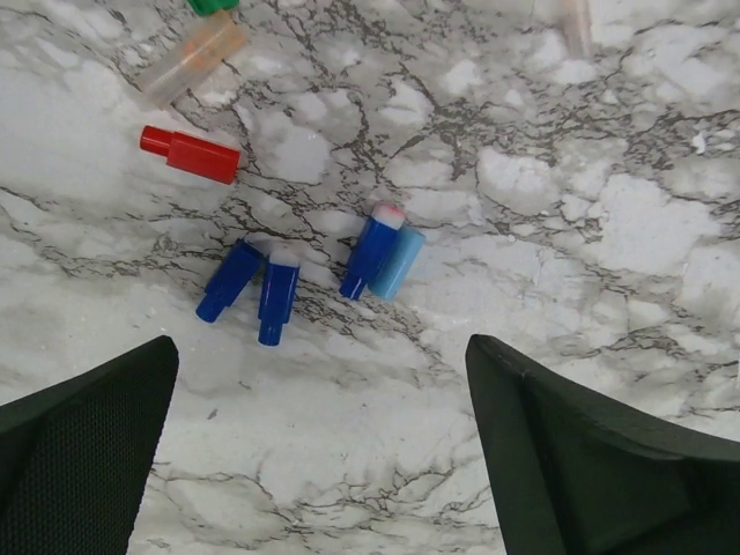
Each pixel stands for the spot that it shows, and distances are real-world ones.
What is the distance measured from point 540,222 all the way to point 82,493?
191mm

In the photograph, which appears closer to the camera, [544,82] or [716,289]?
[544,82]

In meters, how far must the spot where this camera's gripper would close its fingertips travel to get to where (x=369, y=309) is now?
0.069

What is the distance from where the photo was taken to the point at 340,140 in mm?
192

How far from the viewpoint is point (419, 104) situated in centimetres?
19.4

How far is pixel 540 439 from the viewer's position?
9.8cm

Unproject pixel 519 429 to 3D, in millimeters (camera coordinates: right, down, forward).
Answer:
(32, 33, 109)

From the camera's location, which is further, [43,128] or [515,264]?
[515,264]

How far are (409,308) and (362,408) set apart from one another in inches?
2.05

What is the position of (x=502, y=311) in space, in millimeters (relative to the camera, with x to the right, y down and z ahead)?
(59, 15, 228)

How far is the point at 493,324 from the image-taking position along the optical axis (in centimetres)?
22.9

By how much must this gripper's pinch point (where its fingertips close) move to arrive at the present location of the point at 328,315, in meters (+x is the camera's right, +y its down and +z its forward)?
(-0.003, -0.004, 0.064)

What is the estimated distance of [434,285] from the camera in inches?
8.57

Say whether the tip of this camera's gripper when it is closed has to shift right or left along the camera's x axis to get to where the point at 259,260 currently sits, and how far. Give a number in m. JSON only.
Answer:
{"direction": "left", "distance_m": 0.027}

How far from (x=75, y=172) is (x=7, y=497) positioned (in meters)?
0.139

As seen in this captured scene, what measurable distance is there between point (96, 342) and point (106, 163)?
72 millimetres

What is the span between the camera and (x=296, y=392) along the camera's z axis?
22.0 cm

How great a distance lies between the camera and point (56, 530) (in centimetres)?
8.3

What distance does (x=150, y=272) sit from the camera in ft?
0.633

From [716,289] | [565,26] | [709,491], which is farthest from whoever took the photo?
[716,289]

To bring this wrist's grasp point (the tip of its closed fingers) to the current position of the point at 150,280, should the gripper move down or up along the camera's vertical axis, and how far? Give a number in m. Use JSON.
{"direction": "up", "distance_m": 0.019}

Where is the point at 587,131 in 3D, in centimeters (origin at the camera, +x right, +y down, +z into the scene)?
(9.0, -6.0, 21.1)

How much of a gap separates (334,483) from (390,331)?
0.082m

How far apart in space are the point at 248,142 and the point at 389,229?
0.204 feet

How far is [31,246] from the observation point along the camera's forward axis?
0.596 ft

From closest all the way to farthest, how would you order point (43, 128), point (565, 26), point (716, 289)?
point (43, 128), point (565, 26), point (716, 289)

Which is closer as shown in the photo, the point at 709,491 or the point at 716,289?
the point at 709,491
